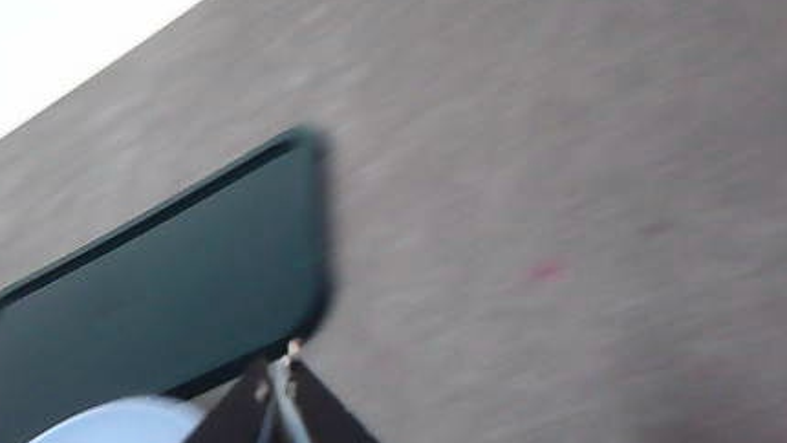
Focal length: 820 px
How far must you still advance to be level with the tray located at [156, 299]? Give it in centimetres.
28 centimetres.
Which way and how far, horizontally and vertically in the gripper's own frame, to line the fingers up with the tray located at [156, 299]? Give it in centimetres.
Left by 6 centimetres; down by 12 centimetres.
